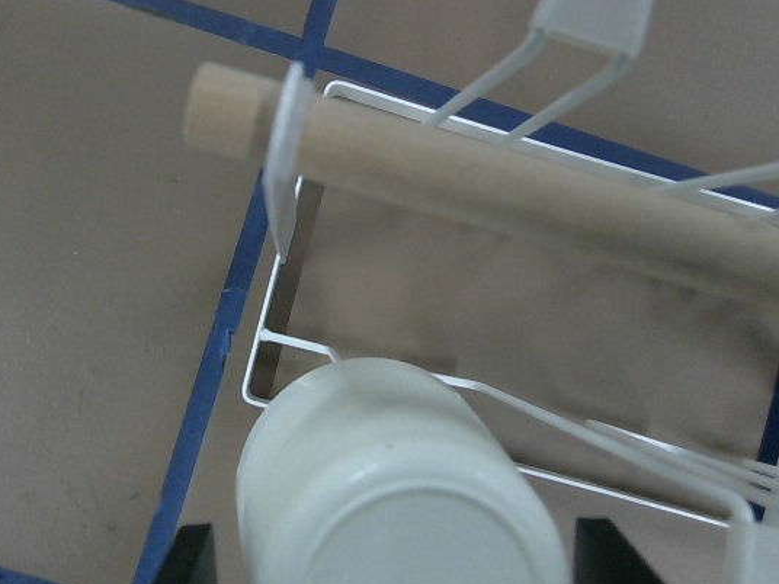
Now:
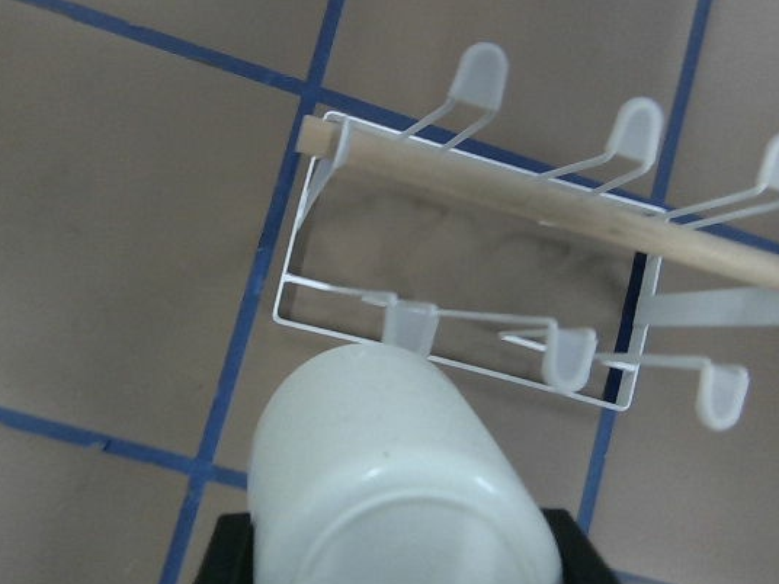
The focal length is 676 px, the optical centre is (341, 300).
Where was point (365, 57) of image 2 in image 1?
[389, 2]
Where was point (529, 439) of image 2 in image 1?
hidden
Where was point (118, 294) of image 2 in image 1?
[15, 356]
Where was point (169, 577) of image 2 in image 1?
out of view
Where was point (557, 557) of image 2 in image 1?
on the gripper
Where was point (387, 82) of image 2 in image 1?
[421, 39]
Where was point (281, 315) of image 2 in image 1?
[254, 392]
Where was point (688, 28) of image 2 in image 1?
out of view
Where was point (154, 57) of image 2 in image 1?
[75, 5]
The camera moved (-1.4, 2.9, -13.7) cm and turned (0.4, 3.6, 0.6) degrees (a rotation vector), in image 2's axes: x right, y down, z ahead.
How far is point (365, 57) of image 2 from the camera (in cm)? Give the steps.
In image 1: (389, 2)
Lens distortion: small
Corrected for the turn = (389, 2) rotated by (-0.4, -3.6, -0.6) degrees = (343, 8)
Disparity in y = 8 - 57 = -49 px
Pixels from centre = 8 - 300 = -292 px
Depth = (focal length × move down - pixels from centre × move ahead) / disparity = (676 × 2.9 - (-292) × (-13.7)) / (-49) = (1960.4 - 4000.4) / (-49) = -2040 / (-49) = 41.6 cm
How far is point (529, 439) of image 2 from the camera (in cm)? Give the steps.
In image 1: hidden, so can't triangulate
Depth ≈ 42.1 cm
